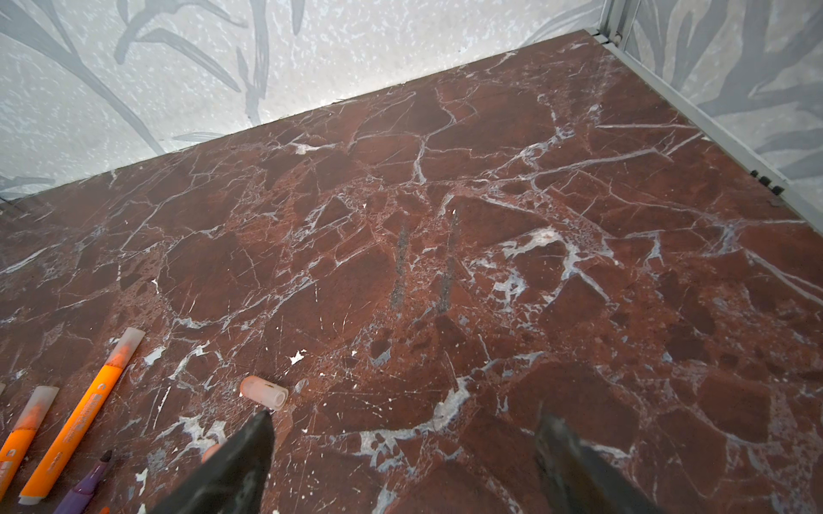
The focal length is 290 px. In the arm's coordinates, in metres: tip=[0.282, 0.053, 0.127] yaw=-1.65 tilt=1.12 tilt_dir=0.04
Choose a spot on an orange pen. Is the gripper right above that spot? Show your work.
Orange pen: pixel (115, 366)
Spot straight below the gripper: (443, 456)
Offset right in the picture ~ -0.304 m
Offset up in the picture ~ 0.074 m
Picture right, in the arm's axes = (cos(yaw), sin(yaw)) = (cos(-1.65), sin(-1.65)) = (-0.079, -0.997)
Picture up, in the arm's axes = (-sin(yaw), cos(yaw)) = (0.997, -0.079)
Move = offset right * picture right + offset up * picture up = -0.304 * (-0.079, -0.997) + 0.074 * (0.997, -0.079) = (0.098, 0.297) m
New position = tip + move = (0.282, 0.053) + (0.098, 0.297) = (0.380, 0.350) m
Length of the move = sqrt(0.098**2 + 0.297**2) = 0.313 m
Lined up (within 0.02 m)? 0.313 >= 0.02, so no
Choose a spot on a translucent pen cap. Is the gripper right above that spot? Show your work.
Translucent pen cap: pixel (133, 336)
Spot straight below the gripper: (443, 456)
Offset right in the picture ~ -0.300 m
Offset up in the picture ~ 0.103 m
Picture right, in the arm's axes = (cos(yaw), sin(yaw)) = (cos(-1.65), sin(-1.65)) = (-0.079, -0.997)
Picture up, in the arm's axes = (-sin(yaw), cos(yaw)) = (0.997, -0.079)
Move = offset right * picture right + offset up * picture up = -0.300 * (-0.079, -0.997) + 0.103 * (0.997, -0.079) = (0.126, 0.291) m
New position = tip + move = (0.282, 0.053) + (0.126, 0.291) = (0.408, 0.344) m
Length of the move = sqrt(0.126**2 + 0.291**2) = 0.317 m
Lined up (within 0.02 m)? 0.317 >= 0.02, so no
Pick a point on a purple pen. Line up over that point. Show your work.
Purple pen: pixel (84, 486)
Spot straight below the gripper: (443, 456)
Offset right in the picture ~ -0.272 m
Offset up in the picture ~ -0.013 m
Picture right, in the arm's axes = (cos(yaw), sin(yaw)) = (cos(-1.65), sin(-1.65)) = (-0.079, -0.997)
Picture up, in the arm's axes = (-sin(yaw), cos(yaw)) = (0.997, -0.079)
Move = offset right * picture right + offset up * picture up = -0.272 * (-0.079, -0.997) + (-0.013) * (0.997, -0.079) = (0.009, 0.272) m
New position = tip + move = (0.282, 0.053) + (0.009, 0.272) = (0.291, 0.325) m
Length of the move = sqrt(0.009**2 + 0.272**2) = 0.272 m
Lined up before moving (within 0.02 m)? 0.272 >= 0.02, so no
